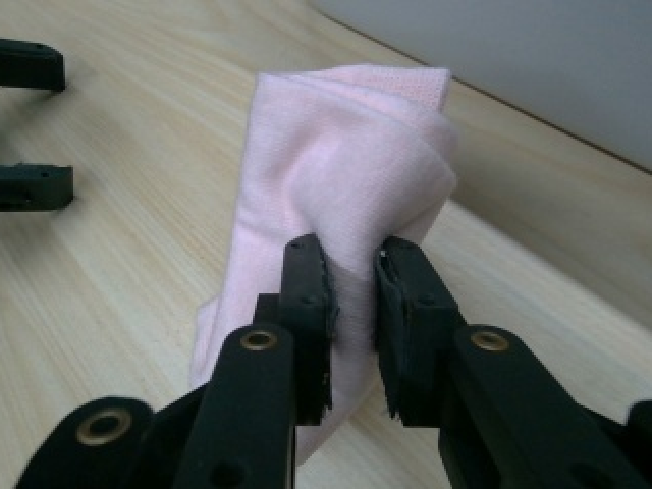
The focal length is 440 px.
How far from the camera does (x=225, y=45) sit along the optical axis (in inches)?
8.58

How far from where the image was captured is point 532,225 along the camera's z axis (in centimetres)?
14.5

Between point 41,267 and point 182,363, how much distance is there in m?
0.09

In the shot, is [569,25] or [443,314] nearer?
[443,314]

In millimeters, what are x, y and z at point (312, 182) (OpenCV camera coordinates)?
(-3, -13, 93)

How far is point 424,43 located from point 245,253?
0.376 ft

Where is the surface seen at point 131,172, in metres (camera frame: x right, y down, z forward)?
(-0.092, -0.034, 0.206)

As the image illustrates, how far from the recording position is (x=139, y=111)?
219 millimetres

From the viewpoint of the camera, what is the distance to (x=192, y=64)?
0.723 feet

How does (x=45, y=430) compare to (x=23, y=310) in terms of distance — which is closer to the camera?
(x=45, y=430)

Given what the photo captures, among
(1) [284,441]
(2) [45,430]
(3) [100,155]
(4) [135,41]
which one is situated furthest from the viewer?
(4) [135,41]

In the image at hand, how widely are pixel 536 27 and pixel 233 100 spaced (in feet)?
0.42

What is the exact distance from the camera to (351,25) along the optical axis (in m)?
0.19

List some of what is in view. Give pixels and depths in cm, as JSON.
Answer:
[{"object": "pink cloth", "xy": [339, 194], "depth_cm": 8.8}]

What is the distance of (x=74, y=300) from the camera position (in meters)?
0.19

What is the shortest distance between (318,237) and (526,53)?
0.299 feet

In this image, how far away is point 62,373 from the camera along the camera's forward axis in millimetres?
176

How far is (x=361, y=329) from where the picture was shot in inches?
3.50
